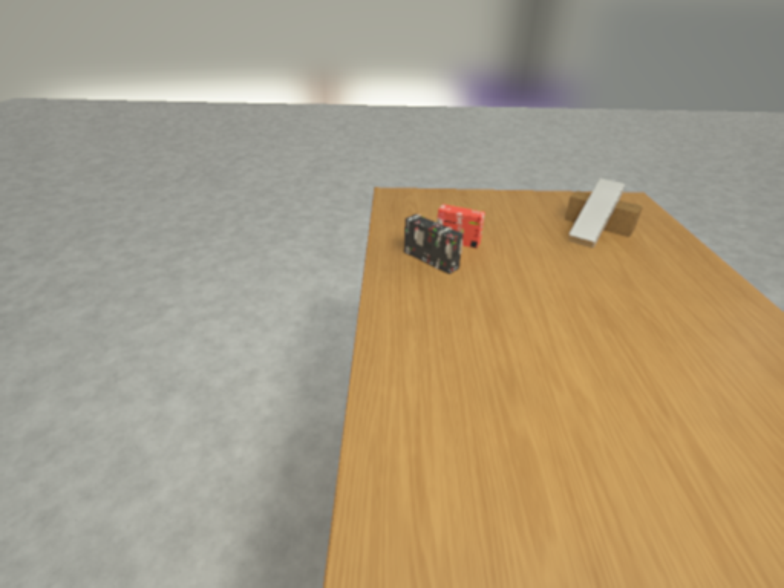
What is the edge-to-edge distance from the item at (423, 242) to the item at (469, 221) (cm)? 5
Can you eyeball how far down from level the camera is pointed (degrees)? 34
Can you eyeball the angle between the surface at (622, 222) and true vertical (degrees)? 0
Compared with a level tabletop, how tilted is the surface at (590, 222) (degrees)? 30
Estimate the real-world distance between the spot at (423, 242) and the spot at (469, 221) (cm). 9
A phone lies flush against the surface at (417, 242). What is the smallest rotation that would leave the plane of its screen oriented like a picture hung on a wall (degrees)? 0
